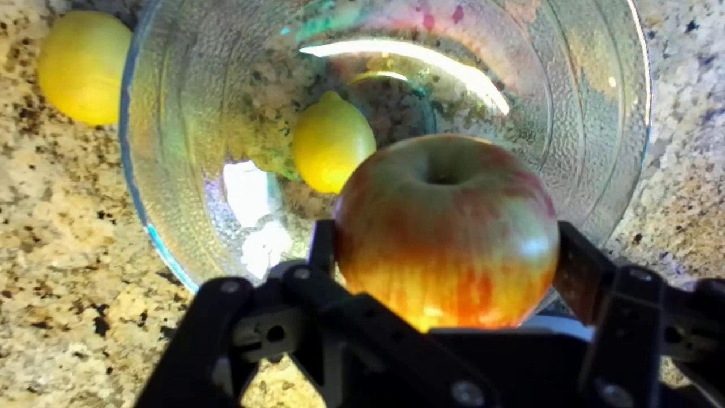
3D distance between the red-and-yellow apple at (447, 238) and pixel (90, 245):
0.338 m
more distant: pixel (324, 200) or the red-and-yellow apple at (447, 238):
pixel (324, 200)
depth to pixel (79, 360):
0.393 m
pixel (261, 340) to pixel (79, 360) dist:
0.385 m
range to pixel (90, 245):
0.347 m
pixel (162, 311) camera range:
0.379 m
